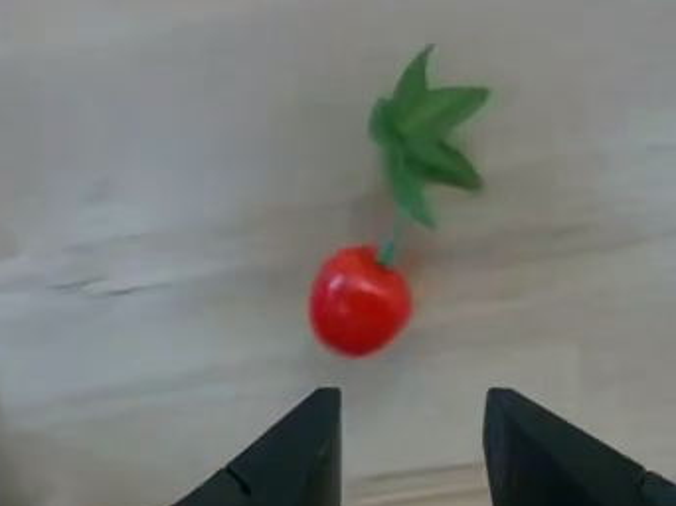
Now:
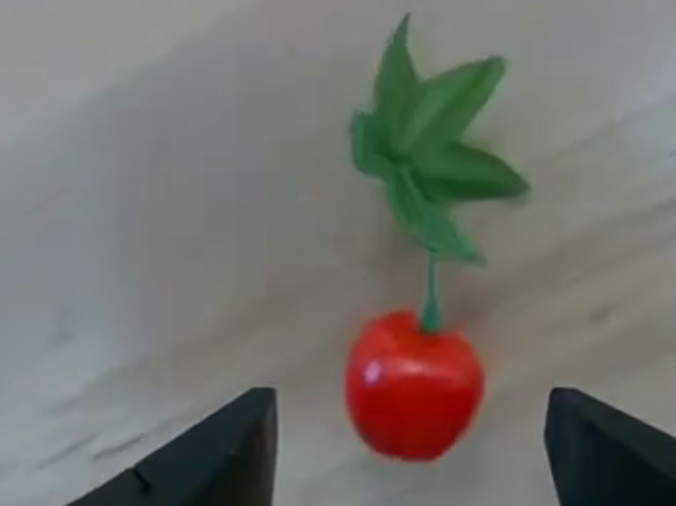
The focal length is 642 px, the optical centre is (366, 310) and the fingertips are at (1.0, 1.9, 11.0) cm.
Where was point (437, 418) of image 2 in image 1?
[373, 329]
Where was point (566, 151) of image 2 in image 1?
[517, 167]
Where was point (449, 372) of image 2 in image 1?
[390, 299]
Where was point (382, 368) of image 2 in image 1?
[343, 283]
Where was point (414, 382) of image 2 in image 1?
[365, 298]
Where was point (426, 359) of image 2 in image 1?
[377, 285]
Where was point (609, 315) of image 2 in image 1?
[510, 297]
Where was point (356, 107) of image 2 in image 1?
[382, 95]
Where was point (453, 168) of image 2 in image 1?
[435, 158]
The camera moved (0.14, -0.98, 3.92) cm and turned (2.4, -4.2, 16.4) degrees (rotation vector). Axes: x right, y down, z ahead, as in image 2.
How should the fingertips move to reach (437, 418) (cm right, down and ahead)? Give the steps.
Same point in image 1: (373, 329)
Lens distortion: small
Corrected for the turn = (373, 329) rotated by (-2.4, 4.2, -16.4) degrees = (429, 346)
Shift in y = 346 - 418 = -72 px
Pixels from centre = 346 - 310 = 36 px
Depth = (focal length × move down - pixels from centre × move ahead) / shift = (642 × (-0.98) - 36 × 3.92) / (-72) = (-629.16 - 141.12) / (-72) = -770.28 / (-72) = 10.7 cm
Right of the camera = (x - centre x) × depth / focal length = (437 - 366) × 10.7 / 642 = 1.2 cm
Down from the camera = (y - centre y) × depth / focal length = (418 - 310) × 10.7 / 642 = 1.8 cm
Offset = (right, down, depth) - fingertips = (1.2, 1.8, 10.7) - (1.0, 1.9, 11.0) = (0.2, -0.1, -0.3) cm
If I closed now, would that point be between the fingertips? yes
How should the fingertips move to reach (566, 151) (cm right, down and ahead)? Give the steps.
Same point in image 1: (517, 167)
Lens distortion: small
Corrected for the turn = (517, 167) rotated by (-2.4, 4.2, -16.4) degrees = (522, 149)
Shift in x = 522 - 566 = -44 px
Pixels from centre = 522 - 366 = 156 px
Depth = (focal length × move right - pixels from centre × move ahead) / shift = (642 × 0.14 - 156 × 3.92) / (-44) = (89.88 - 611.52) / (-44) = -521.64 / (-44) = 11.9 cm
Right of the camera = (x - centre x) × depth / focal length = (566 - 366) × 11.9 / 642 = 3.7 cm
Down from the camera = (y - centre y) × depth / focal length = (151 - 310) × 11.9 / 642 = -2.9 cm
Offset = (right, down, depth) - fingertips = (3.7, -2.9, 11.9) - (1.0, 1.9, 11.0) = (2.7, -4.8, 0.9) cm
If I closed now, would that point be between the fingertips? no
